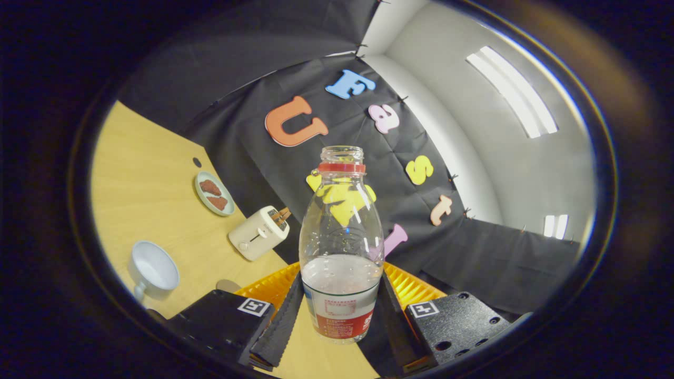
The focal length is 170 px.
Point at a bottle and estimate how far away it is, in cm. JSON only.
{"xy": [340, 233], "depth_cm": 9.6}
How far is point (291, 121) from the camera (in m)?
0.837
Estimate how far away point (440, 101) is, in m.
1.279
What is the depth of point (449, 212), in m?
1.212
